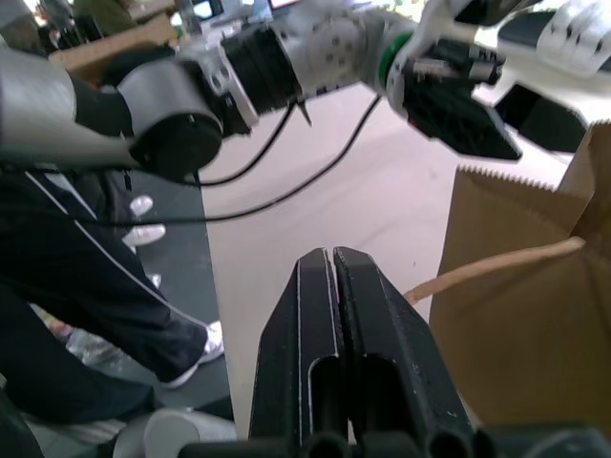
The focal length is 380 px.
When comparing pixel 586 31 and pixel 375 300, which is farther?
pixel 586 31

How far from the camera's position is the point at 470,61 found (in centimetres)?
21.8

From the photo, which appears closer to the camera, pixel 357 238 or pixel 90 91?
pixel 90 91

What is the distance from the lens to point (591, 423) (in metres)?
0.144

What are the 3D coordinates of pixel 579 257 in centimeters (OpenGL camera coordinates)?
(9.3, -0.9, -12.4)

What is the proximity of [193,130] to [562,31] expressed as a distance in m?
0.520

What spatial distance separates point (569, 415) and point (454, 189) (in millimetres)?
104

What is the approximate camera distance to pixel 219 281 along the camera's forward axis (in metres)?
0.358

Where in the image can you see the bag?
(516, 323)

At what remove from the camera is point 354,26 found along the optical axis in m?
0.263

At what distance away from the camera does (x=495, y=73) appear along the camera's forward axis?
22.7cm

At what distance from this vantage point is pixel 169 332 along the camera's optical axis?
95.2 centimetres

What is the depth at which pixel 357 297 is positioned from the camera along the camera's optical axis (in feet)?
0.234

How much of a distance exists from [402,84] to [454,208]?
114mm

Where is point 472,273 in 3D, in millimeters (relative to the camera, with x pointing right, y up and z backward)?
(54, -14, -118)

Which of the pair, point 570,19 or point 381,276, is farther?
point 570,19

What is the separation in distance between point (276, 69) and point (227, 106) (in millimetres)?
43

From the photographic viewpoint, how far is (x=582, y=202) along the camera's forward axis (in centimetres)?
13.7
